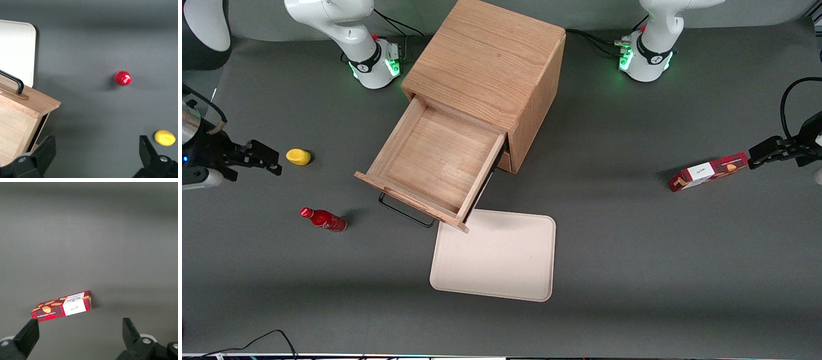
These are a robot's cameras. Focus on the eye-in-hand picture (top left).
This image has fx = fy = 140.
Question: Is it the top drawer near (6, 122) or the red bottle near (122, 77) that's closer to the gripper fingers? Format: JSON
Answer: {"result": "red bottle"}

